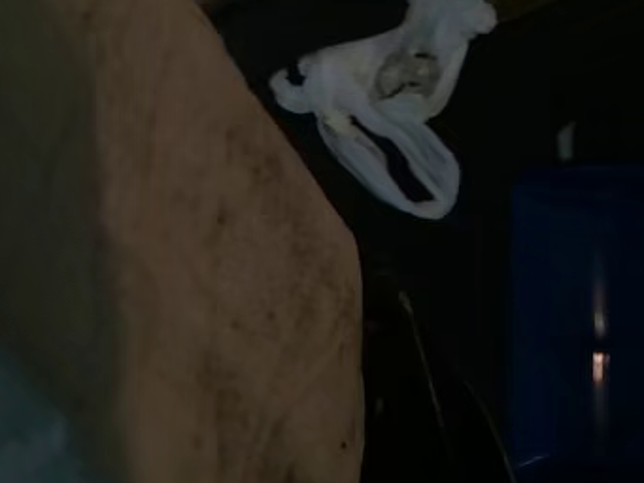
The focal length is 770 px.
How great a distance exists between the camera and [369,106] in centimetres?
64.4

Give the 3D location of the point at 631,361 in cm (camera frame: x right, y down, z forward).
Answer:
(22.7, 8.8, 60.5)

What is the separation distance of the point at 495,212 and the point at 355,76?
0.160m

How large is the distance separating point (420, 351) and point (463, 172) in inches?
22.76

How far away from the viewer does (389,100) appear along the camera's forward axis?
0.642m

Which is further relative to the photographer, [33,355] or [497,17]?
[497,17]

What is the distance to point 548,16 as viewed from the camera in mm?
660

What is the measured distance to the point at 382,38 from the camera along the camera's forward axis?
0.646 m

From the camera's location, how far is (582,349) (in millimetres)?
610

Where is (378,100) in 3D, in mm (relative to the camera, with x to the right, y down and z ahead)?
(46, -119, 643)

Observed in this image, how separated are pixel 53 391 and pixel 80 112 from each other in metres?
0.021

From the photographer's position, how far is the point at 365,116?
645mm

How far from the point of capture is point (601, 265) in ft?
2.030

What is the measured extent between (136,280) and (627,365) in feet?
1.974

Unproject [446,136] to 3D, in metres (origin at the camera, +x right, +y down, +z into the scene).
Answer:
(0.102, -0.088, 0.650)

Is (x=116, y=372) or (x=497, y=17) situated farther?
(x=497, y=17)

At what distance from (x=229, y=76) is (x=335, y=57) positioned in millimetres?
596

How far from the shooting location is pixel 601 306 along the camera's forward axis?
0.614 meters

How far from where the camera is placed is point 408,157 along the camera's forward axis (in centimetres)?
63.9

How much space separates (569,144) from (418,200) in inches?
5.06
